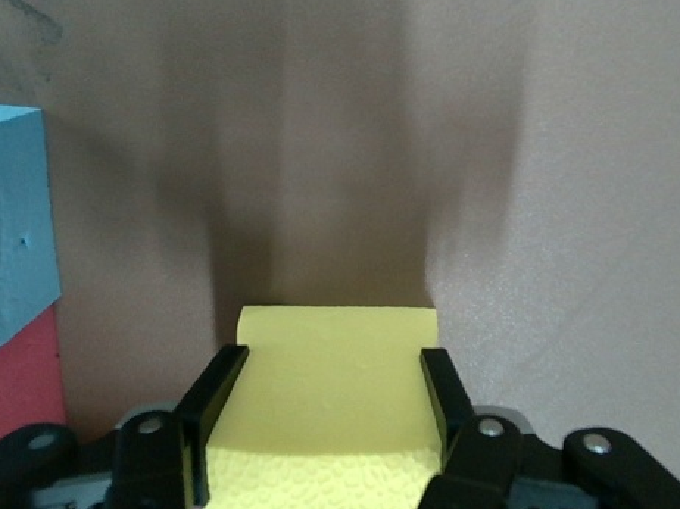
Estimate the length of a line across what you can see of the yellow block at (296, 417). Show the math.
Physical span ≈ 4.9 cm
Edge pixels: (221, 417), (431, 417)
Apparent span = 431 − 221 = 210 px
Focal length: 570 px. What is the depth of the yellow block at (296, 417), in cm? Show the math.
Distance from the camera = focal length × physical span ÷ apparent span = 570 × 4.9 ÷ 210 = 13.3 cm
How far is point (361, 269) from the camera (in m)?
0.174
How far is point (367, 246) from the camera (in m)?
0.171
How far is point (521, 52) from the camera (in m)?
0.154
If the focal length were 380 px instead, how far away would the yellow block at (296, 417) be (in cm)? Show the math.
Distance from the camera = focal length × physical span ÷ apparent span = 380 × 4.9 ÷ 210 = 8.9 cm
